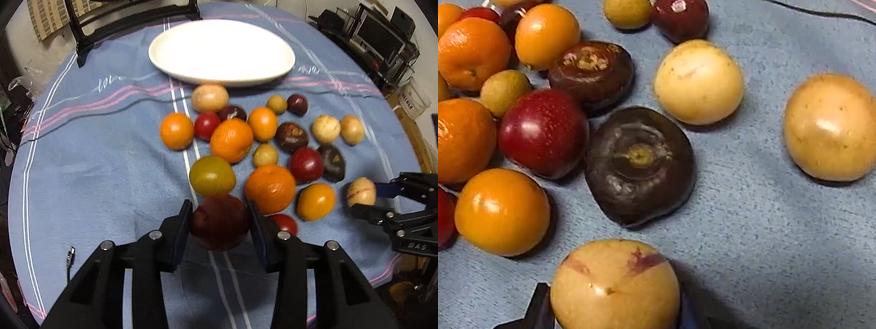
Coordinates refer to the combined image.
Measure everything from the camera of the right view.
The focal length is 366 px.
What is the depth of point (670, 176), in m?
0.136
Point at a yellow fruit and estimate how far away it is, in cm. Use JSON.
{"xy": [616, 298], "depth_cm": 9.8}
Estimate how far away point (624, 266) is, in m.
0.103
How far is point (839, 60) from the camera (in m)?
0.151
